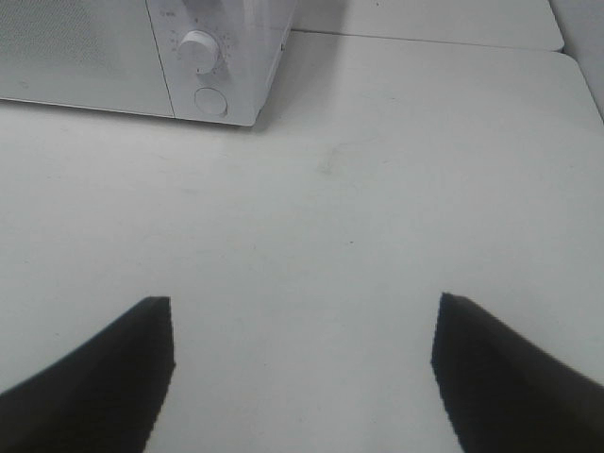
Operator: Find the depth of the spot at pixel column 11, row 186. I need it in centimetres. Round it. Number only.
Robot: 49
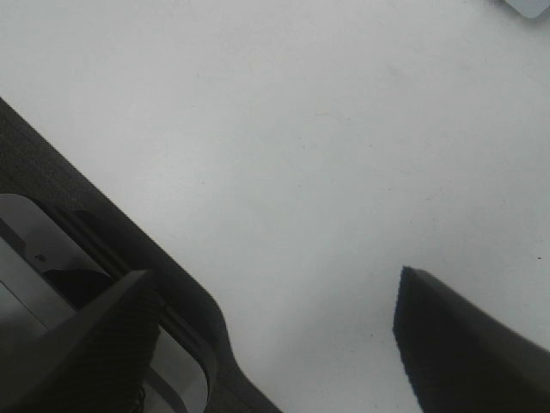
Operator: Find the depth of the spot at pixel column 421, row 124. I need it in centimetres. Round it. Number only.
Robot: 33
